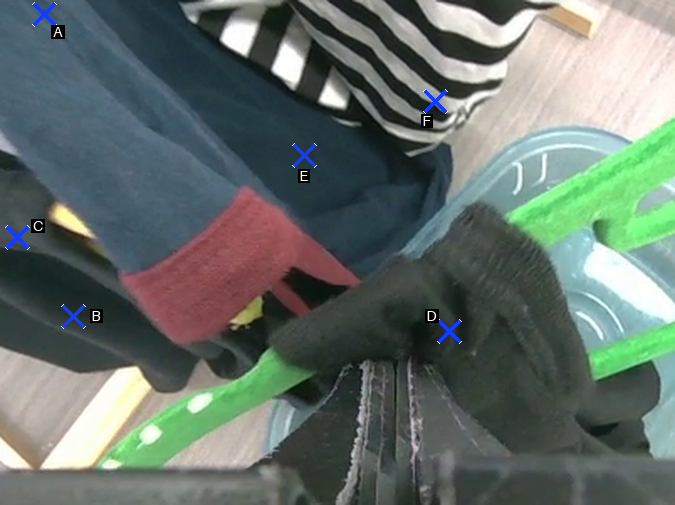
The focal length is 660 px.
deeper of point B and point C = point B
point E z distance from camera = 478mm
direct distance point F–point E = 144mm
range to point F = 356mm
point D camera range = 127mm
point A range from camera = 125mm
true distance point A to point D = 94mm
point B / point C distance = 119mm
